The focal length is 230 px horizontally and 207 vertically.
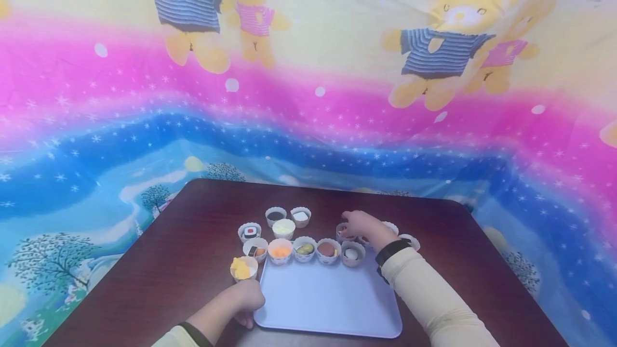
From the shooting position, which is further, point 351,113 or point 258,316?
point 351,113

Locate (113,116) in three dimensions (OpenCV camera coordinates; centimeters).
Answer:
(-44.3, -14.4, 51.9)

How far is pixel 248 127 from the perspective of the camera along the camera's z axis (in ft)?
2.297

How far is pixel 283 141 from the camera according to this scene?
732 millimetres

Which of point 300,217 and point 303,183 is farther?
point 303,183

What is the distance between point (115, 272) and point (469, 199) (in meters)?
1.099

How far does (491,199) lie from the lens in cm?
72.5

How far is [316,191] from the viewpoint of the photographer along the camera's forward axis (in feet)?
2.923

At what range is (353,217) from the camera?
553mm

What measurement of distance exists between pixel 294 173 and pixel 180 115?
1.318 feet

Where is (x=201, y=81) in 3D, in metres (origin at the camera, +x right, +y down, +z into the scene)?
(-0.277, -0.266, 0.593)

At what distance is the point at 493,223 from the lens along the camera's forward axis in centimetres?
71.5

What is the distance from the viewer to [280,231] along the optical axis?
2.055 ft

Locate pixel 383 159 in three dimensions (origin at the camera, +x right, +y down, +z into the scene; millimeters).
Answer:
(242, -50, 728)

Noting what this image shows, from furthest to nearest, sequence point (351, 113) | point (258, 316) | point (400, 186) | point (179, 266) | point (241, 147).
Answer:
point (400, 186), point (241, 147), point (351, 113), point (179, 266), point (258, 316)

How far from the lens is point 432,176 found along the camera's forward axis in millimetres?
785

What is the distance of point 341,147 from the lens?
0.676 m

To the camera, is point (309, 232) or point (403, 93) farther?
point (309, 232)

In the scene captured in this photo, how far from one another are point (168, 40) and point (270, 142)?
0.376 meters

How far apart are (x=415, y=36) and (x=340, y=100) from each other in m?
0.222

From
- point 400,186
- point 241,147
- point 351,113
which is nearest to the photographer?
point 351,113

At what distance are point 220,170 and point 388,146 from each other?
586mm

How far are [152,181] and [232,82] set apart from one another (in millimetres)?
402
